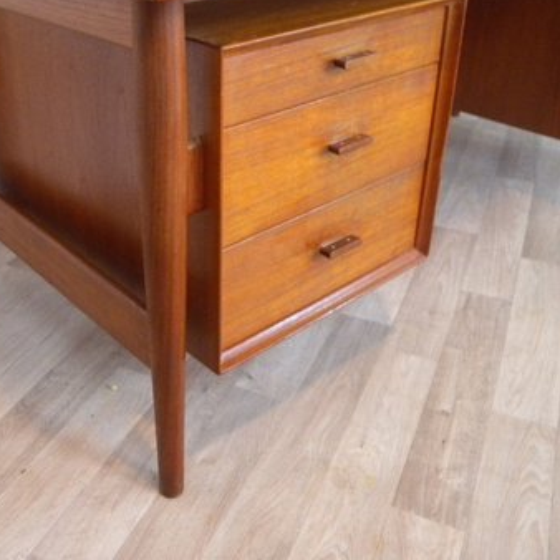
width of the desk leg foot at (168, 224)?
0.06 metres
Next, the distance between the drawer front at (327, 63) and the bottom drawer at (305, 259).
0.31 metres
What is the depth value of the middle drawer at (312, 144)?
1.43 metres
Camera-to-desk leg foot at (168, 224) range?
1.29 metres
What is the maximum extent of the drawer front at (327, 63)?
0.32 metres
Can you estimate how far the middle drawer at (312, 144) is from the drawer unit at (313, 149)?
0.01 metres
